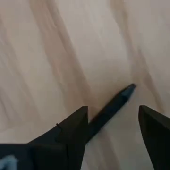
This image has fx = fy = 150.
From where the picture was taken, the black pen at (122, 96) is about 0.12 m away.
